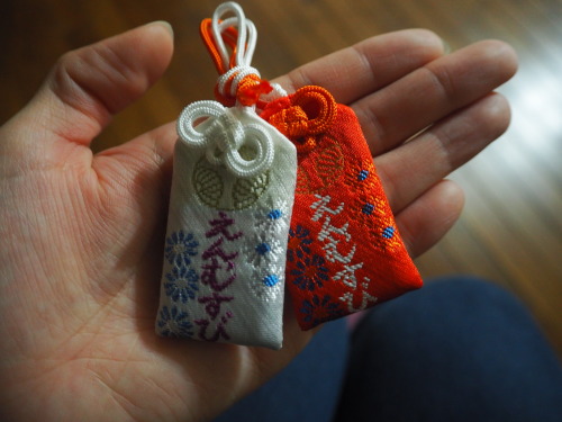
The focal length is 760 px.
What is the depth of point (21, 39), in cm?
28.2
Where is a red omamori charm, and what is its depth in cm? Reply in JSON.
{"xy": [337, 214], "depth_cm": 19.8}
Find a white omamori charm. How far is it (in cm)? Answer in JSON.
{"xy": [226, 227], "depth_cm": 19.3}
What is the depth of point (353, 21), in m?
0.295
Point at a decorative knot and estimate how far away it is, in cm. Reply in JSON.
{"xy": [302, 115], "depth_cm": 19.8}
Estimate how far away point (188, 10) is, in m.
0.295
